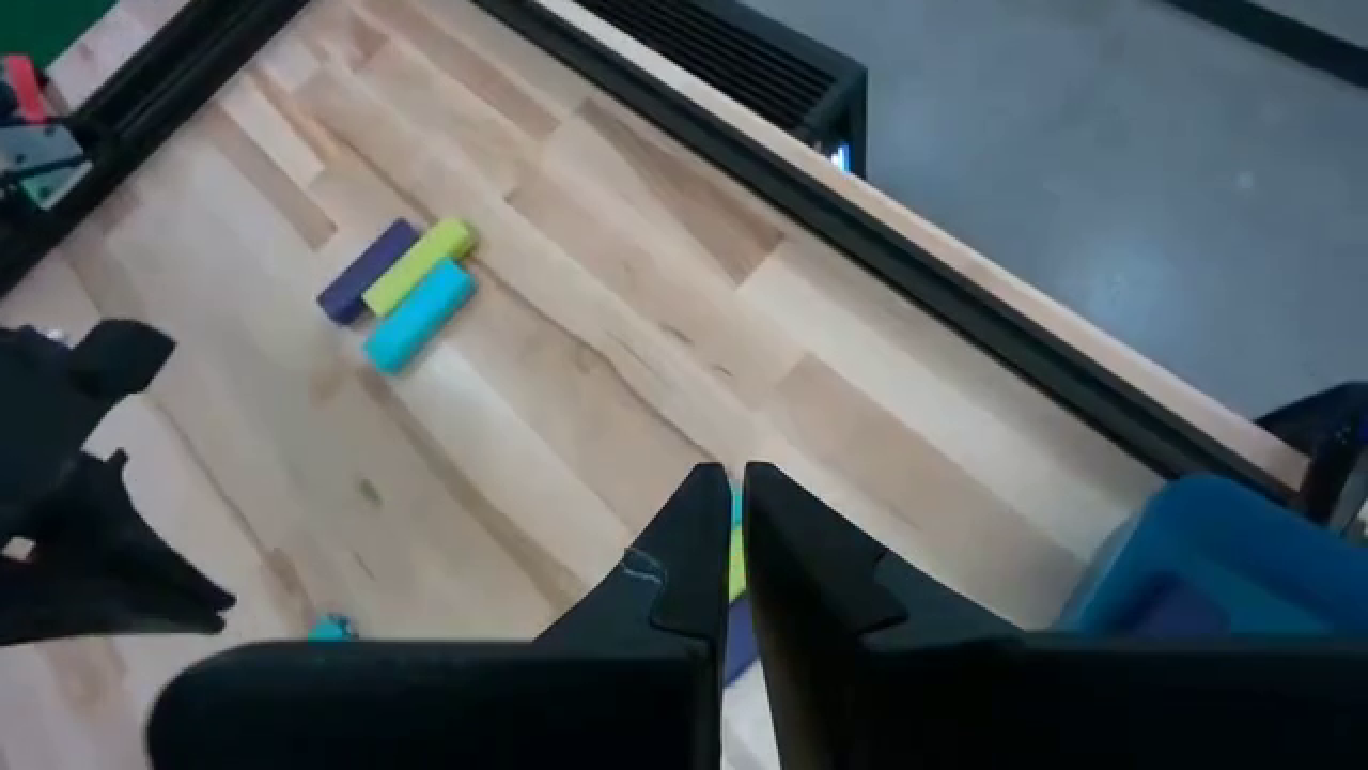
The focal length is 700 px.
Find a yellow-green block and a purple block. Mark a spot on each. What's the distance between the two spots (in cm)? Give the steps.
Yellow-green block: pixel (449, 242), depth ≈ 42.7 cm
Purple block: pixel (338, 300), depth ≈ 43.3 cm
Gap in the image plane ≈ 8.0 cm
Depth gap = 43.3 - 42.7 = 0.6 cm
Straight-line distance = sqrt(gap in the image plane^2 + depth gap^2) = sqrt(8.0^2 + 0.6^2) = 8.0 cm
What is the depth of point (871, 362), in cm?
35.5
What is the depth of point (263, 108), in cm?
53.1
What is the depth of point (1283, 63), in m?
1.21
